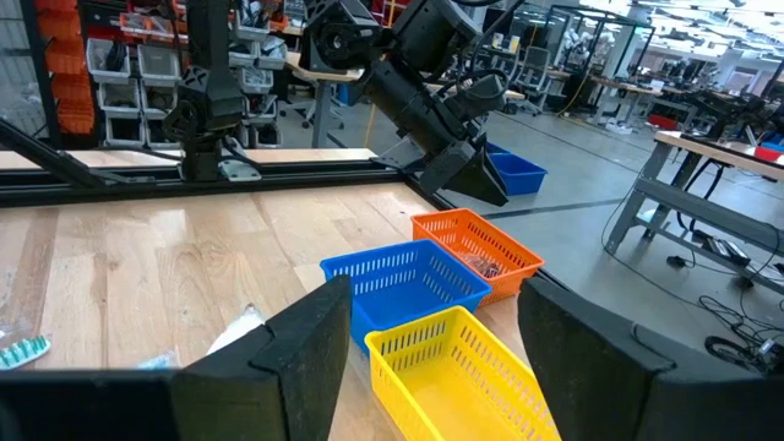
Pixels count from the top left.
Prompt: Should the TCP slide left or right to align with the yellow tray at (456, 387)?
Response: right

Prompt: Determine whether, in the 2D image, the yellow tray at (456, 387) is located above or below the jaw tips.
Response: below

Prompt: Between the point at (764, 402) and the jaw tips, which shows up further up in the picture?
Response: the jaw tips

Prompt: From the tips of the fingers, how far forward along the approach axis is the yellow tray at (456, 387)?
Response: around 7.6in

